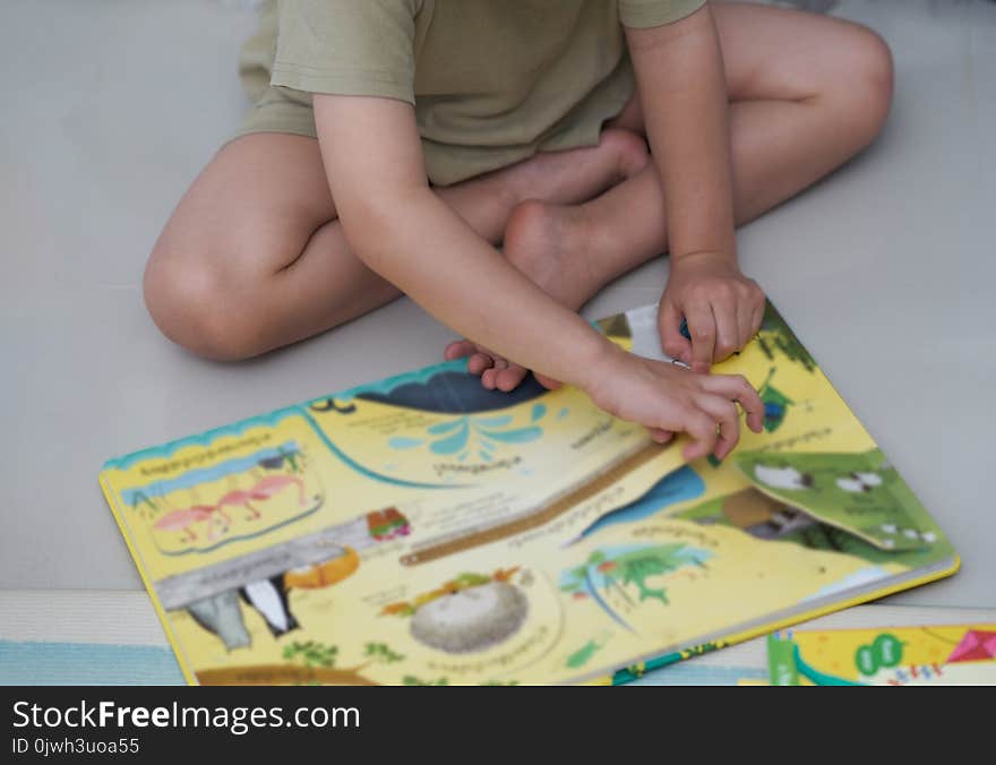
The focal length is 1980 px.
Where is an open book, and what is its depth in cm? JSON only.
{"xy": [508, 529], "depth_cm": 105.6}
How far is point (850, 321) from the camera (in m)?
1.20
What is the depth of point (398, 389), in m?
1.15
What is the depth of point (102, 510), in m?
1.10
